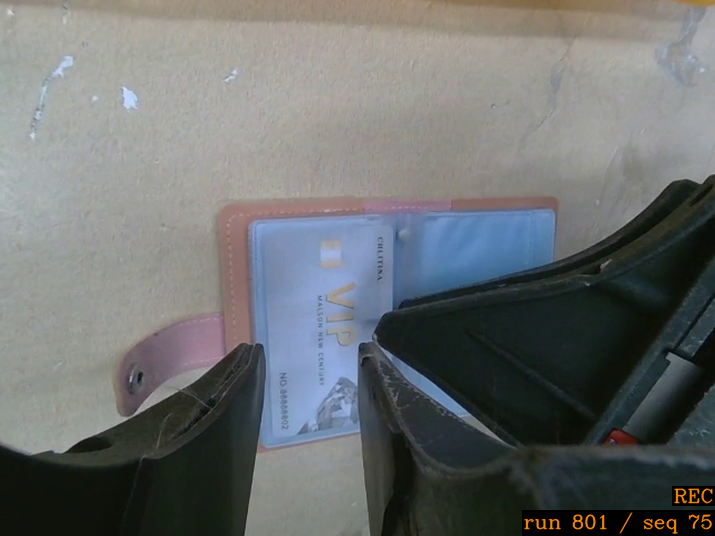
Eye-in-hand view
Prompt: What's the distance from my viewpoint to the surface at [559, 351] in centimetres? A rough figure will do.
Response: 16

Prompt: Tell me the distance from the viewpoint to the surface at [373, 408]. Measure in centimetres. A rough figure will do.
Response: 10

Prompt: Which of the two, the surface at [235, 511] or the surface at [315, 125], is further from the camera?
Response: surface at [315, 125]

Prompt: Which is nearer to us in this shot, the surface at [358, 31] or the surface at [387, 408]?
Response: surface at [387, 408]

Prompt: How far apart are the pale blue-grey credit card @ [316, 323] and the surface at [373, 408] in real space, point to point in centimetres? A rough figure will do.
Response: 11

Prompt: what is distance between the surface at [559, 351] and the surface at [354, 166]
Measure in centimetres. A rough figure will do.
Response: 10

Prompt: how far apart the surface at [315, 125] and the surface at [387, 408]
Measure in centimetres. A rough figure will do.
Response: 13

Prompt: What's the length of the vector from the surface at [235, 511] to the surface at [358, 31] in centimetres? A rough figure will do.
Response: 17

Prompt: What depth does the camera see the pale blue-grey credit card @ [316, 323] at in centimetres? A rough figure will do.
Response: 20

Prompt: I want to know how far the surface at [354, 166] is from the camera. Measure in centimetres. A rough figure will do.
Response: 20

